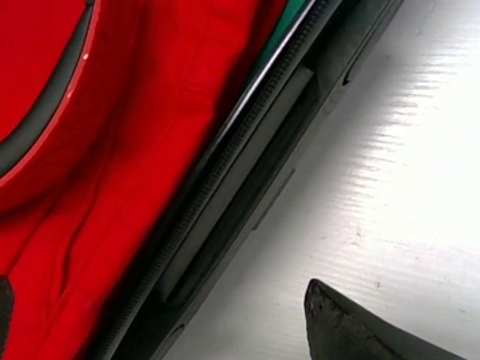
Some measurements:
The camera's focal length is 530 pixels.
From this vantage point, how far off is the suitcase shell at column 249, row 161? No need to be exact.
210 millimetres

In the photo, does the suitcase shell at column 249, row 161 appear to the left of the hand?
No

